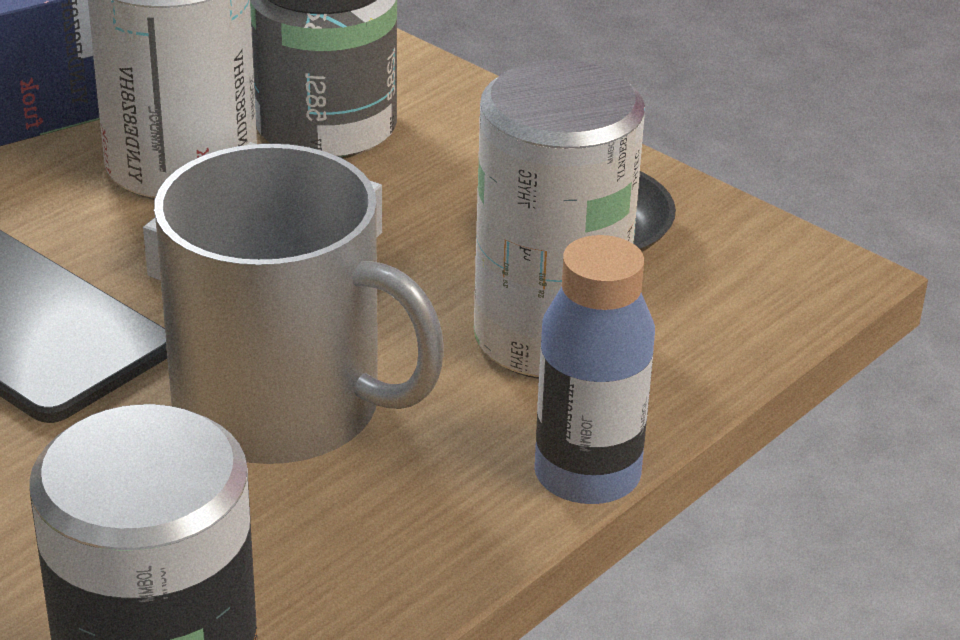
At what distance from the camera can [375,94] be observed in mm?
964

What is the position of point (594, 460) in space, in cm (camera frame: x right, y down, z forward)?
(4.4, 5.4, 76.6)

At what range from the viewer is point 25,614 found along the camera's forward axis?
28.48 inches

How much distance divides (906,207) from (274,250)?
5.369 feet

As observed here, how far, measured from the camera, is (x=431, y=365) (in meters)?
0.767

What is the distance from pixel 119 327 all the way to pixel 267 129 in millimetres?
167

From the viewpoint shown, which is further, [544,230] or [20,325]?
[20,325]

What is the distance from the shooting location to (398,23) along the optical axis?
269.4 cm

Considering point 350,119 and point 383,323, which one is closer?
point 383,323

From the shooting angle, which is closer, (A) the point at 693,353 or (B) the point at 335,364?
(B) the point at 335,364

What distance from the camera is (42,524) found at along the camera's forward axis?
59.4 centimetres

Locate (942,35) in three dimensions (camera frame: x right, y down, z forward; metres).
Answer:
(0.630, -0.388, 2.705)

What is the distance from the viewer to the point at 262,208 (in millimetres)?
820

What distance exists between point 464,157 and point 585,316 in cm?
26.7

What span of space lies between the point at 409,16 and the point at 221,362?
6.530ft

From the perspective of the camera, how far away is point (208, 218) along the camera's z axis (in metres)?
0.811

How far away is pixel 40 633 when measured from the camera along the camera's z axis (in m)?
0.716
